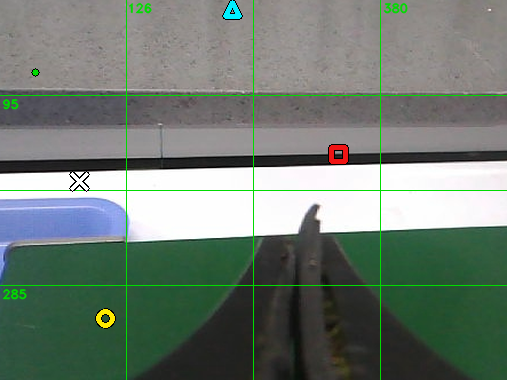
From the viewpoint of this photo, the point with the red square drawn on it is 63.0 cm away.
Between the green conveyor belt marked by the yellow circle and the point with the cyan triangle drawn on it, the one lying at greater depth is the point with the cyan triangle drawn on it.
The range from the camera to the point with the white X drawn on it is 57.9 cm.
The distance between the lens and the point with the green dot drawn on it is 55.1 cm.
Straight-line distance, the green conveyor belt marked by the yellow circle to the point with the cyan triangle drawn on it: 48.3 cm.
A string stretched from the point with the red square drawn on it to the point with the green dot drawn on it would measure 32.2 cm.
